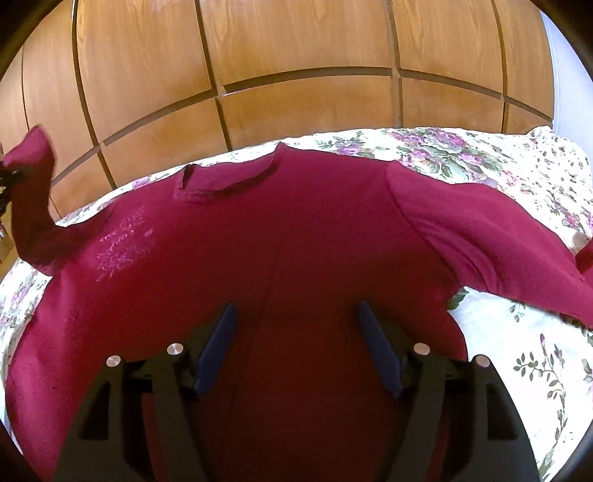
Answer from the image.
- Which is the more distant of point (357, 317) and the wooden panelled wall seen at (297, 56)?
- The wooden panelled wall seen at (297, 56).
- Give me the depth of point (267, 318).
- 12 centimetres.
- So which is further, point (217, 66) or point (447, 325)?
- Point (217, 66).
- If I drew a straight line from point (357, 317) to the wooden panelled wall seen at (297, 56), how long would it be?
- 49 centimetres.
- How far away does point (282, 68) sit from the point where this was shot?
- 36 centimetres.
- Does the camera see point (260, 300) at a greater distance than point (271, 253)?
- Nope.
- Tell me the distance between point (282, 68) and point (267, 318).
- 48 centimetres.
